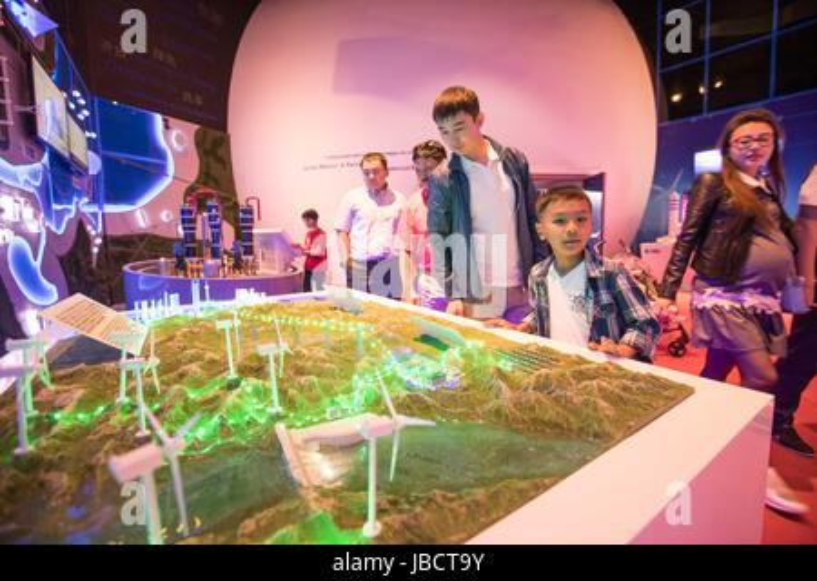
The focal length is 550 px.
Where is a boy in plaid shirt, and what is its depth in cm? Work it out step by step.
Position in the image: (583, 285)
Opposite edges: (540, 196), (621, 356)
Size in the image = √((621 - 540)² + (356 - 196)²) = 179 px
True size ≈ 58.3 cm
Distance = focal length · true size / size in the image = 550 · 58.3 / 179 = 179.1 cm
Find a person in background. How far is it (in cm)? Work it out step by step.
Position in the image: (741, 265)
Opposite edges: (738, 113), (770, 505)
Size in the image = √((770 - 738)² + (505 - 113)²) = 393 px
True size ≈ 146.1 cm
Distance = focal length · true size / size in the image = 550 · 146.1 / 393 = 204.5 cm
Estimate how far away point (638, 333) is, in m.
1.693
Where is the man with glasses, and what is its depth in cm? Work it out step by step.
Position in the image: (420, 233)
Opposite edges: (418, 304), (423, 142)
Size in the image = √((423 - 418)² + (304 - 142)²) = 162 px
True size ≈ 96.7 cm
Distance = focal length · true size / size in the image = 550 · 96.7 / 162 = 328.3 cm
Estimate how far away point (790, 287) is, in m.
2.133
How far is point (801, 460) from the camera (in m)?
2.457
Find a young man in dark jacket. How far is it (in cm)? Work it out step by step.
Position in the image: (480, 215)
Opposite edges: (462, 88), (496, 316)
Size in the image = √((496 - 462)² + (316 - 88)²) = 231 px
True size ≈ 92.1 cm
Distance = focal length · true size / size in the image = 550 · 92.1 / 231 = 219.3 cm
